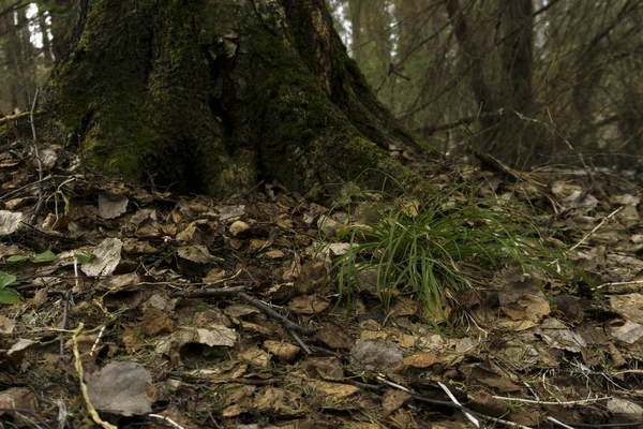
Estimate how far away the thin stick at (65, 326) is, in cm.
59.5
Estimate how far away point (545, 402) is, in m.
0.575
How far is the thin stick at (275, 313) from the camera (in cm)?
66.3
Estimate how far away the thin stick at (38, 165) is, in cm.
84.7
